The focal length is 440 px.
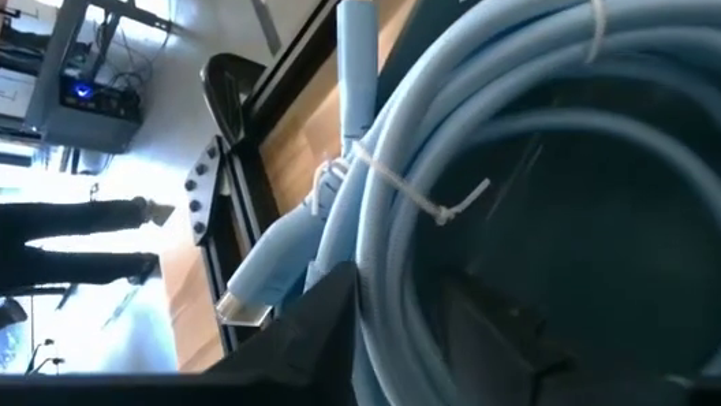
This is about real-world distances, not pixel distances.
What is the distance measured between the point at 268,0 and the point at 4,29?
2.02 m

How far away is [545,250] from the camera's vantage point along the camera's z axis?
0.14 meters

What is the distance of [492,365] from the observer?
2.89 inches

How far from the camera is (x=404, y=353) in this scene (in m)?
0.10

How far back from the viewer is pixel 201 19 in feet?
8.54

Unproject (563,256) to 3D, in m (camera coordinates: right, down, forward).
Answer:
(0.063, 0.017, 0.138)

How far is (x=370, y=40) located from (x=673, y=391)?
0.11 meters

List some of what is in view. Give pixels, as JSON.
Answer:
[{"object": "coiled light-blue USB cable", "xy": [571, 160]}]

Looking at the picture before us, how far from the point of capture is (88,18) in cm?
308.0

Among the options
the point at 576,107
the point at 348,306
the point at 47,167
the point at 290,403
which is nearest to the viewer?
the point at 290,403

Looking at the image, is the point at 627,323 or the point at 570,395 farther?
the point at 627,323

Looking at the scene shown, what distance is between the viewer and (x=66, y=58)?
298.3 cm

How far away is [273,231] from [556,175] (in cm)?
8.6

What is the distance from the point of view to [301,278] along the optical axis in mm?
125

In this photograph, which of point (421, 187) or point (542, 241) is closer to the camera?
point (421, 187)

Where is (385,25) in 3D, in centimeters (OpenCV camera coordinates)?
(1.4, -10.2, 25.5)

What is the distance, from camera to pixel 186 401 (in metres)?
0.04

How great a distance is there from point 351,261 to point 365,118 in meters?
0.04
